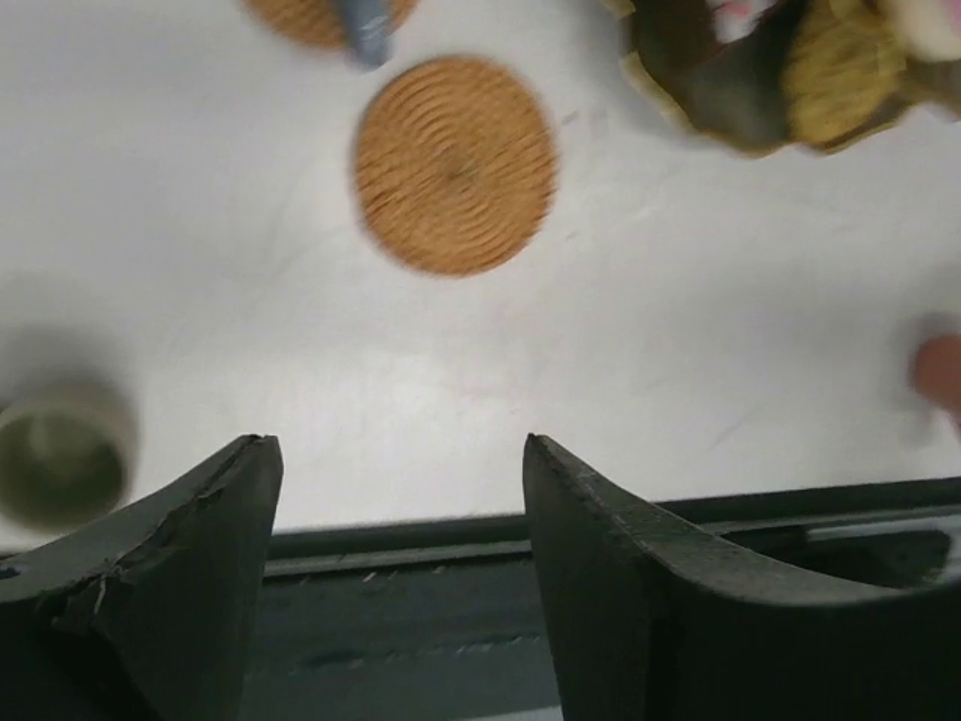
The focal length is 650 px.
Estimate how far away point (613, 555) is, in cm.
8.4
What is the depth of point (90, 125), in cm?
28.5
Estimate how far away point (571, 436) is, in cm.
39.8
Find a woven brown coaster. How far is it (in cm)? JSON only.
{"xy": [455, 150], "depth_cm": 32.3}
